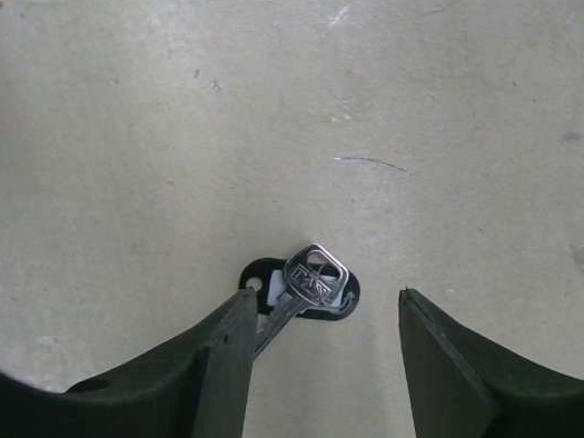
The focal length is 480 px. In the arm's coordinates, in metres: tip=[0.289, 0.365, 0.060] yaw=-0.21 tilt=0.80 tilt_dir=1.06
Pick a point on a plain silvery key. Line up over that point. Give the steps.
Plain silvery key: at (308, 280)
Spot straight below the gripper: (297, 259)
Error right in the picture ≈ 0.005 m
Error up in the picture ≈ -0.009 m
Picture right, in the arm's axes = (cos(yaw), sin(yaw)) = (cos(-0.21), sin(-0.21)) = (0.978, -0.208)
Picture up, in the arm's axes = (-sin(yaw), cos(yaw)) = (0.208, 0.978)
Move = error right · picture right + error up · picture up = 0.005 · (0.978, -0.208) + (-0.009) · (0.208, 0.978) = (0.003, -0.010) m
Target = tip + move = (0.289, 0.365) + (0.003, -0.010) = (0.292, 0.355) m
Distance to move = √(0.003² + (-0.010)²) = 0.010 m
Lined up before moving (within 0.02 m)? 0.010 < 0.02, so yes
